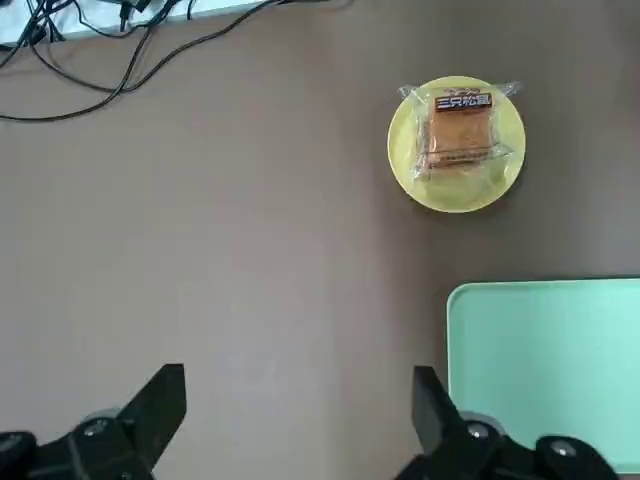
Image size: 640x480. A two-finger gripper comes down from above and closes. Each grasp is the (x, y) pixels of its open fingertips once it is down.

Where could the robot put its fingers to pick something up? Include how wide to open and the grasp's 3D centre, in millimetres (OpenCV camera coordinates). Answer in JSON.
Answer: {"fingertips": [[489, 126], [520, 108]], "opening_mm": 49, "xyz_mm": [255, -178, 535]}

